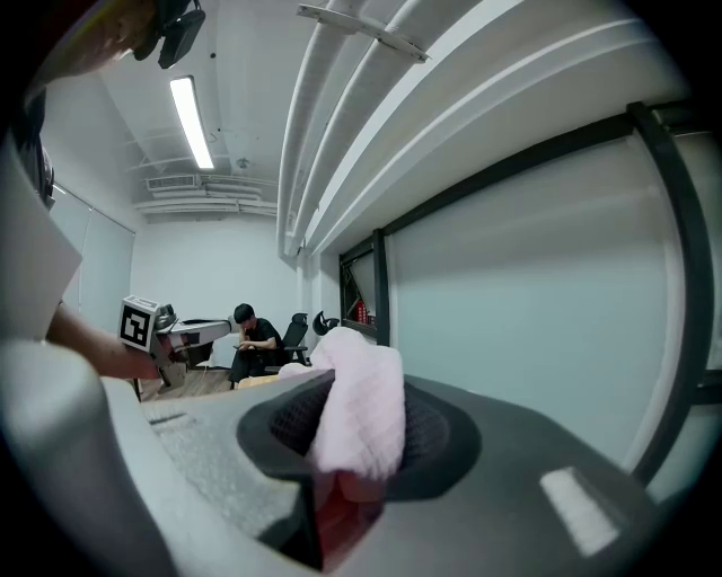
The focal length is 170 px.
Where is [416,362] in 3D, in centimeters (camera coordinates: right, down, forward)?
(40.3, 53.6, 116.5)

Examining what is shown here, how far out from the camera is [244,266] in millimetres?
2705

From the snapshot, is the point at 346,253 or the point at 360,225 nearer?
the point at 360,225

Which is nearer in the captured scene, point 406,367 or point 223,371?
point 406,367

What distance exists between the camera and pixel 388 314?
1.418 m

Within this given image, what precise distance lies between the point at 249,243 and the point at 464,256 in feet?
10.839

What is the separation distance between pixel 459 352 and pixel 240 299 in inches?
127.57

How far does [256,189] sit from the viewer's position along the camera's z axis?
2.373m

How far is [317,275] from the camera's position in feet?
7.763

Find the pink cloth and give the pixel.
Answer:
(361, 400)

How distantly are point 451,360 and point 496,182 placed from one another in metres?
0.991

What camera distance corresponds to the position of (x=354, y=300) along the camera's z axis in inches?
91.77

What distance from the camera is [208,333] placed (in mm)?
223

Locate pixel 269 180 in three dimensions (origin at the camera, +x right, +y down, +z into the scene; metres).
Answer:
(-1.600, -1.877, 2.445)

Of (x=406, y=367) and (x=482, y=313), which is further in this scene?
(x=406, y=367)

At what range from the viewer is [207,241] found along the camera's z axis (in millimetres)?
2410

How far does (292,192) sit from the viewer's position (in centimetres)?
116.0

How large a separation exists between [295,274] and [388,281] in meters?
2.251
